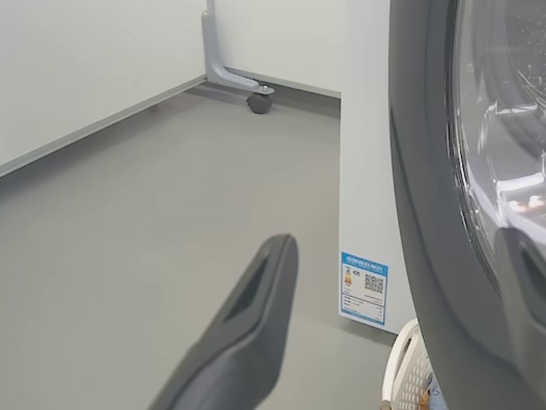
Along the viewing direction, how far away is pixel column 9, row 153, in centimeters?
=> about 97.0 centimeters
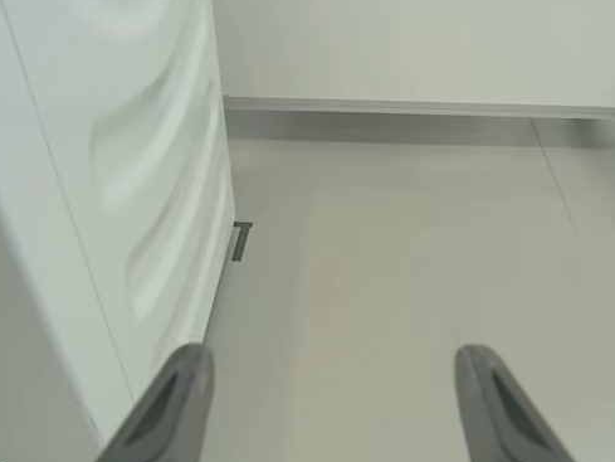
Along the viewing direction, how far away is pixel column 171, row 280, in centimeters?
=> about 48.4 centimeters
